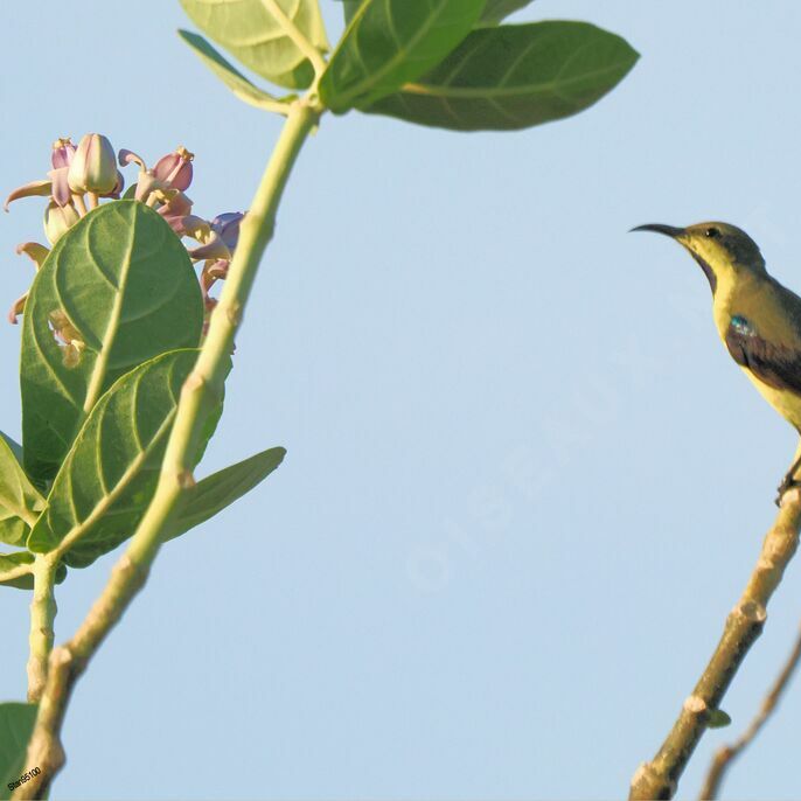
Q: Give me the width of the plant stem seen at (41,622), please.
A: Somewhere near 0.7 cm.
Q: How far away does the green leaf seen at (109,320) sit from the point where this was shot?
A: It's about 62.7 cm away.
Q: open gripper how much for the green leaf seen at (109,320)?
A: I'd estimate 5.0 cm.
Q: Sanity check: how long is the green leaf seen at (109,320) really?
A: Probably 8.7 cm.
